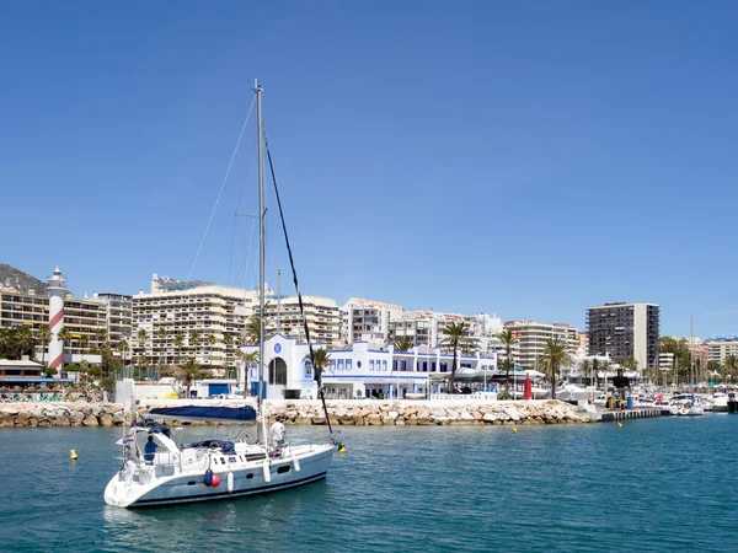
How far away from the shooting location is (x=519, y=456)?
52.3 meters

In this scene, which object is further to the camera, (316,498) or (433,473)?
(433,473)

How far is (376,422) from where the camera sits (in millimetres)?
78125

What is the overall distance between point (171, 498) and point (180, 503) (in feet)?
1.79

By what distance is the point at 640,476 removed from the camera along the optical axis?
1783 inches

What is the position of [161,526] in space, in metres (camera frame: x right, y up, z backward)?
(-8.20, -9.91, -30.33)

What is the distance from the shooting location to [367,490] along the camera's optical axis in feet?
125

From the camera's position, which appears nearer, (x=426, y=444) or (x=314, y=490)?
(x=314, y=490)

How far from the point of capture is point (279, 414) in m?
77.6

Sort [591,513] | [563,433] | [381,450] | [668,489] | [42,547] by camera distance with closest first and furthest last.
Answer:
[42,547] < [591,513] < [668,489] < [381,450] < [563,433]

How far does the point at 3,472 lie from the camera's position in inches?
1658

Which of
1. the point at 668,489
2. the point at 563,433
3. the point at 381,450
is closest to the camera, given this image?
the point at 668,489

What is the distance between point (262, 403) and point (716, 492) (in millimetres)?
24335

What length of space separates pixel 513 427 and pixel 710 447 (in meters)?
17.4

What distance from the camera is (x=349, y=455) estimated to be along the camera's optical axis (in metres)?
50.9

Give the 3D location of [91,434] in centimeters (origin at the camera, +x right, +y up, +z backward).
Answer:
(-2398, -1367, -6625)

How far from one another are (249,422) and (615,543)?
17975mm

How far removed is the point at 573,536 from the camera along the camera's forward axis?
2936 cm

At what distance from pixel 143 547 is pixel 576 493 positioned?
21.6m

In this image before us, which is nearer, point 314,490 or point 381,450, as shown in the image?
point 314,490

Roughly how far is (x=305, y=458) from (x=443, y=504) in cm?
747

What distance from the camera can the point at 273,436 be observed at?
3856 centimetres

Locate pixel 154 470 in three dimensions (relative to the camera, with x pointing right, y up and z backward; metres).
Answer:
(-9.23, -8.33, -32.94)
